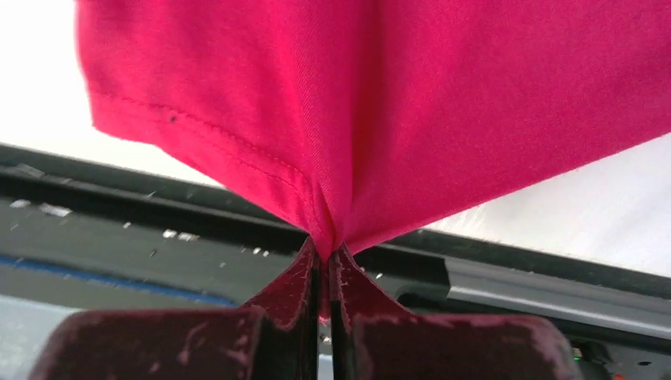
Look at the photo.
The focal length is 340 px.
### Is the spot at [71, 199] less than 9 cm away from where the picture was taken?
no

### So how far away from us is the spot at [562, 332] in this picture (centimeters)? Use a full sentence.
The camera sees the spot at [562, 332] at a depth of 19.1 cm.

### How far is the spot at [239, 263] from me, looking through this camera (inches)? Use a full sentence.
The depth of the spot at [239, 263] is 7.3 in.

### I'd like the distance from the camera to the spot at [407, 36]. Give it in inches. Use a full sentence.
The distance from the camera to the spot at [407, 36] is 3.8 in.

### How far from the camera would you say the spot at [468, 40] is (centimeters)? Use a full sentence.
From where the picture was taken, the spot at [468, 40] is about 9.8 cm away.

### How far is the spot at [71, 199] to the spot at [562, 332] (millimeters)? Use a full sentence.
The spot at [71, 199] and the spot at [562, 332] are 271 mm apart.

